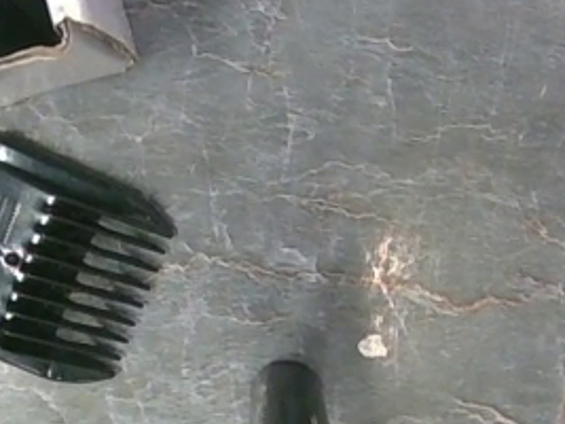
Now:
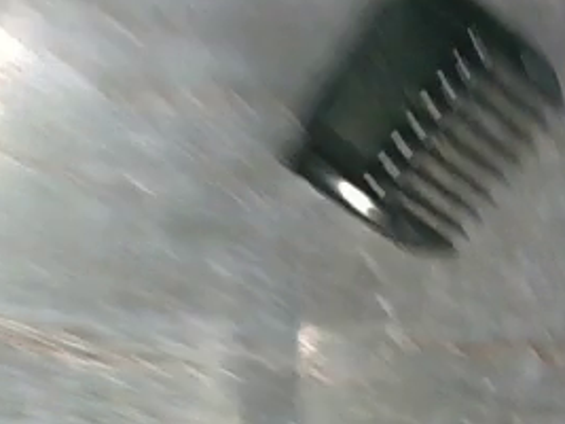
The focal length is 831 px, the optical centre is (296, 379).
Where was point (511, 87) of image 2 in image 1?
[113, 224]
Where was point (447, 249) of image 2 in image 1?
[111, 375]
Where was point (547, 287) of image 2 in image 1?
[216, 392]
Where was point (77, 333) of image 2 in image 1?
out of view
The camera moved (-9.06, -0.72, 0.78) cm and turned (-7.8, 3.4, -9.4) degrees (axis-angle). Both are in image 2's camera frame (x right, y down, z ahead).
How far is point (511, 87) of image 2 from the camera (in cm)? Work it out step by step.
Match in image 1: (113, 224)
Lens distortion: small
With the camera's turn undone = (113, 224) rotated by (7.8, -3.4, 9.4) degrees = (92, 66)
Parallax in x = 92 - 511 = -419 px
Pixels from centre = 92 - 296 = -204 px
Depth = (focal length * move right - pixels from centre * move ahead) / parallax = (831 * (-9.06) - (-204) * 0.78) / (-419) = (-7528.86 - (-159.12)) / (-419) = -7369.74 / (-419) = 17.6 cm
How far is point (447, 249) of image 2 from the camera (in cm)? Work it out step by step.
Match in image 1: (111, 375)
Lens distortion: small
With the camera's turn undone = (111, 375) rotated by (7.8, -3.4, 9.4) degrees = (69, 225)
Parallax in x = 69 - 447 = -378 px
Pixels from centre = 69 - 296 = -227 px
Depth = (focal length * move right - pixels from centre * move ahead) / parallax = (831 * (-9.06) - (-227) * 0.78) / (-378) = (-7528.86 - (-177.06)) / (-378) = -7351.8 / (-378) = 19.4 cm
